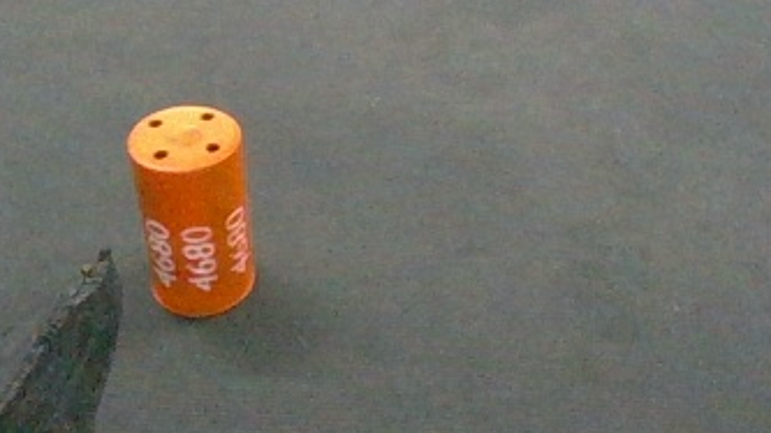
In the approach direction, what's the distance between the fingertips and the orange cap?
21.7 cm
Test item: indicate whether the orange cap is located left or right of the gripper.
left
